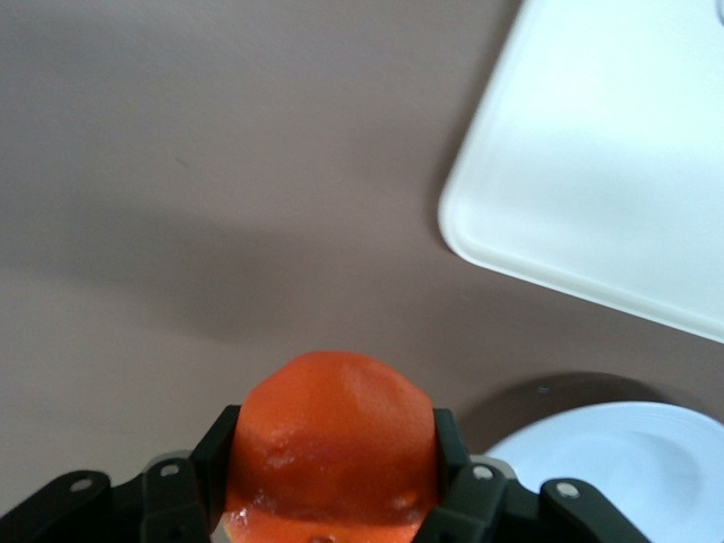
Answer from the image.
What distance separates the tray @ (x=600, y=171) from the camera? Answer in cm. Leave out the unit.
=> 24.4
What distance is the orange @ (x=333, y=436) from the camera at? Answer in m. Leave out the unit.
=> 0.118
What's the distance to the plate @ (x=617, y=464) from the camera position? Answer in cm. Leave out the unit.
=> 32.9
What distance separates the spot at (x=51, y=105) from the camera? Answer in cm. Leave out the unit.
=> 23.2
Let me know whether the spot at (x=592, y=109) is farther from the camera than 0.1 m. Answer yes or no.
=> yes
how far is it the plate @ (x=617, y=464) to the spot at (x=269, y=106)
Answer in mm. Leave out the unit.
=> 349
